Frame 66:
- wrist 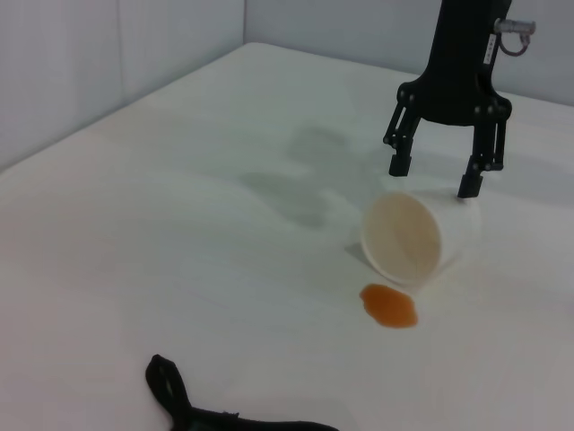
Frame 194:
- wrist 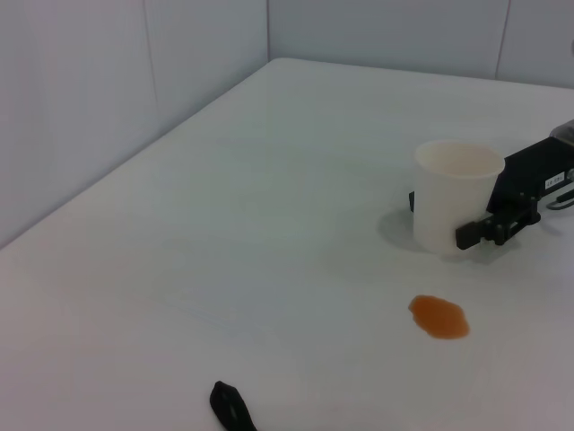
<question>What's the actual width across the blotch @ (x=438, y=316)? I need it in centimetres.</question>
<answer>4.5 centimetres.</answer>
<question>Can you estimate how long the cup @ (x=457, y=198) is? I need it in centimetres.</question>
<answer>9.4 centimetres.</answer>
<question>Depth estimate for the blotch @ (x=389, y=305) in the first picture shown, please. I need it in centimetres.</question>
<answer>39.5 centimetres.</answer>
